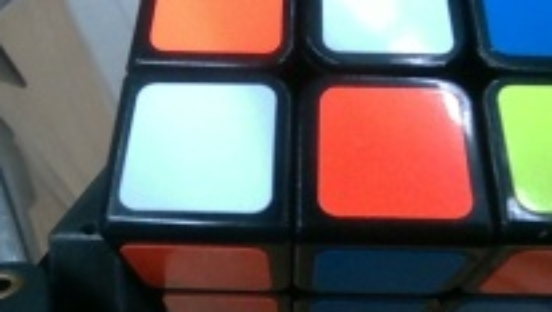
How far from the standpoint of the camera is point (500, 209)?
0.060 m

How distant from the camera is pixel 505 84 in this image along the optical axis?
6.7 centimetres

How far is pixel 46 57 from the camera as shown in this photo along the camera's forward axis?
17.4 cm

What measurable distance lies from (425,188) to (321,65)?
19 millimetres

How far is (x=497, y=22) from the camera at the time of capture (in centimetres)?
7.0

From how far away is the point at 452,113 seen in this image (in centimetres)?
6.5

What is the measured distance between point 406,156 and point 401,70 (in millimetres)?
12

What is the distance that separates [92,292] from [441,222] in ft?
0.142

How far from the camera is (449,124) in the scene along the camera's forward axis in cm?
6.5

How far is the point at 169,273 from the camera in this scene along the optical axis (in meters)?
0.070

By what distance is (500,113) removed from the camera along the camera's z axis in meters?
0.065

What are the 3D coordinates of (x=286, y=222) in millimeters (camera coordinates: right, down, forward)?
(1, 7, 61)

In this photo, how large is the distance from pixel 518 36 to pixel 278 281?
1.65 inches

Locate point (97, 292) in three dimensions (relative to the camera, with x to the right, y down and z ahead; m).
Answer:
(-0.022, 0.017, 0.073)

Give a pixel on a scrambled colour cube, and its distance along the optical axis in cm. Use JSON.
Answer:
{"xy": [385, 84], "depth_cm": 6.7}
